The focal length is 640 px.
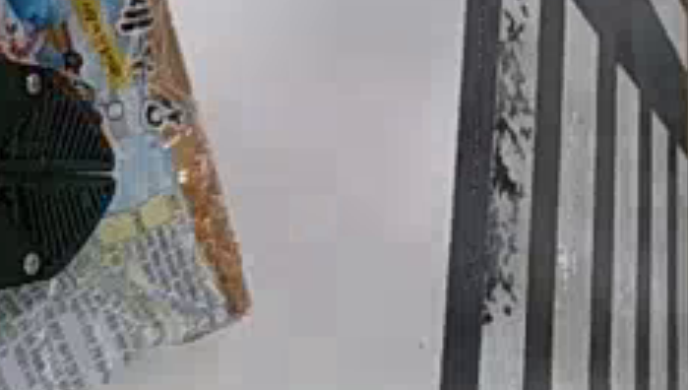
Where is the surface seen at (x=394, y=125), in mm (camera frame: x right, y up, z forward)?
(33, 48, 437)

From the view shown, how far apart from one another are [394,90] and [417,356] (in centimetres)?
18.5

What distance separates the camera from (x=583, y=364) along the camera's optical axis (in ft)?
10.403

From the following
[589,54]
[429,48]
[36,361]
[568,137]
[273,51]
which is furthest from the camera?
[589,54]

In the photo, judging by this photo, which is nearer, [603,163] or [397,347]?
[397,347]

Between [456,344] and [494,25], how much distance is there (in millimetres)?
1189

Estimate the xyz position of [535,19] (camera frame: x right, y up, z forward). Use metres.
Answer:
(0.827, 0.764, 2.789)

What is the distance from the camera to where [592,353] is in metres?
3.291

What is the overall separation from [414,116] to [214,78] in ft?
0.625

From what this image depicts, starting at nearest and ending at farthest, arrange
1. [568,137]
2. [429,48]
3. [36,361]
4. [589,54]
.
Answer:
[36,361]
[429,48]
[568,137]
[589,54]

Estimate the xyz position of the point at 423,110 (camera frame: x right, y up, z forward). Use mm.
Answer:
(57, 62, 471)

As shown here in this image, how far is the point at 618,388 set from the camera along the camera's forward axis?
3.665 m

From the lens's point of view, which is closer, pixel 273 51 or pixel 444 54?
pixel 273 51

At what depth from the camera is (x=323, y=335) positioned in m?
0.370

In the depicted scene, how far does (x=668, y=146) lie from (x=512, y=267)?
10.410 ft

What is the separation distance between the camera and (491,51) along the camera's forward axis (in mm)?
2413

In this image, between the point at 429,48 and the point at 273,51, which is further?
the point at 429,48

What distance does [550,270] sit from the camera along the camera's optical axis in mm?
2858

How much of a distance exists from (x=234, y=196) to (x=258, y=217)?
19mm

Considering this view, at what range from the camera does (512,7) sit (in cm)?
258.6

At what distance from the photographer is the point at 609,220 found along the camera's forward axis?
11.925 ft

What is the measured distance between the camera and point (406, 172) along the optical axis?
17.63 inches

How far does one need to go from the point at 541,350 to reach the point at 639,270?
1740 mm
